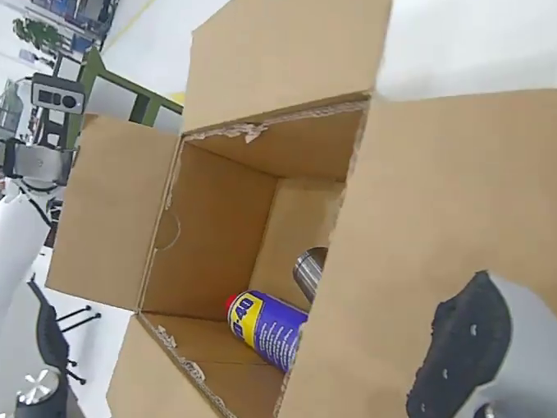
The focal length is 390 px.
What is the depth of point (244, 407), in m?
0.305
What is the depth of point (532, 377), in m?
0.071
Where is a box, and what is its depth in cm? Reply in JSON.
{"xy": [501, 181], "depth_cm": 15.5}
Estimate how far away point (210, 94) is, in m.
0.406
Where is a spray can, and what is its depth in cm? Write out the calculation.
Location: (267, 323)
Edge pixels: (251, 347), (277, 299)
Span in pixels = √((277 − 251)² + (347 − 299)²) = 55 px
Actual span ≈ 6.0 cm
Distance from the camera = focal length × actual span ÷ span in pixels = 390 × 6.0 ÷ 55 = 42.5 cm
